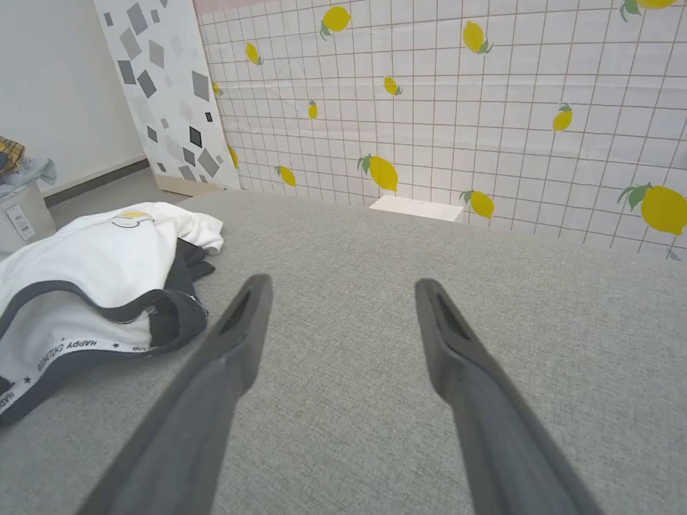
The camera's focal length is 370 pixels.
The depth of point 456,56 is 74.5 centimetres.
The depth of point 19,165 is 112.7 centimetres.
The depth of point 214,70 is 109.2 centimetres.
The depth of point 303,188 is 114.0 centimetres.
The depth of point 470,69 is 74.4 centimetres.
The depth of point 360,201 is 104.7 centimetres.
